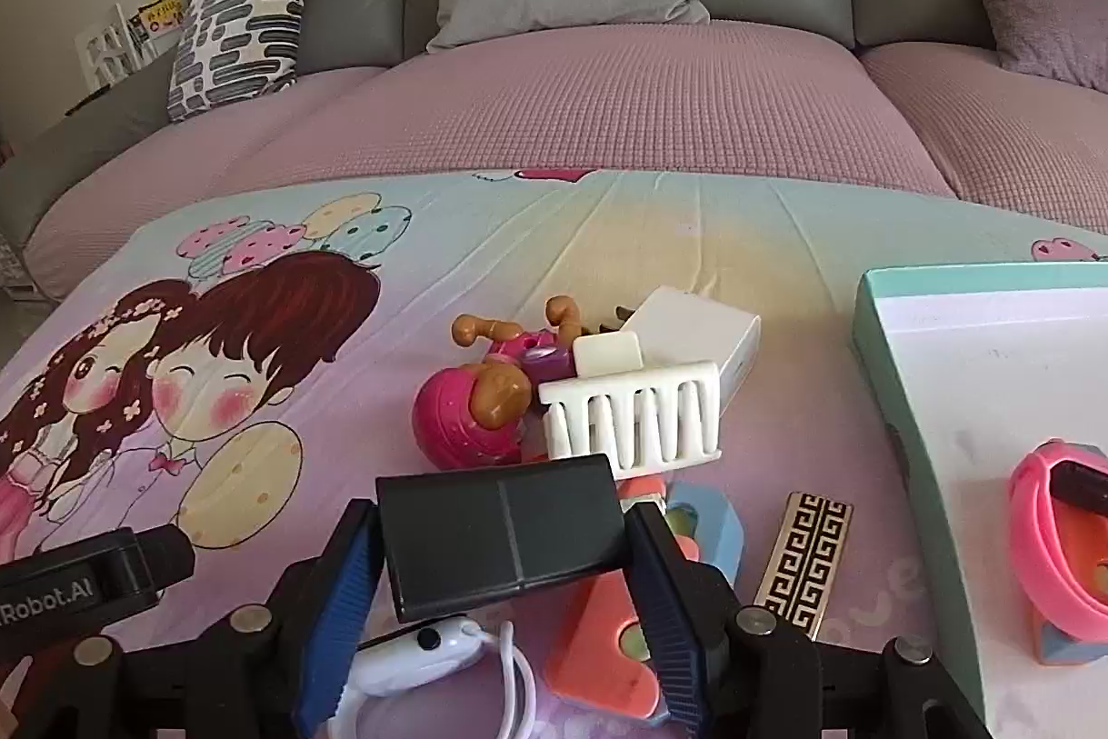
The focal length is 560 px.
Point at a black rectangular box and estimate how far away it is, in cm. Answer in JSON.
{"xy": [501, 534], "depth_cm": 10.6}
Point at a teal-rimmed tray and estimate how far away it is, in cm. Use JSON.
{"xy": [883, 352], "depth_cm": 15.6}
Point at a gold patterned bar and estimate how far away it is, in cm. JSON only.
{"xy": [805, 561], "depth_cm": 12.9}
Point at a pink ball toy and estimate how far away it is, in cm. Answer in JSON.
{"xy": [464, 420], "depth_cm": 17.2}
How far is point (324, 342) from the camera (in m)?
0.26
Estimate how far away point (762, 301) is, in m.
0.22
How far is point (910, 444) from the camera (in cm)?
13.4
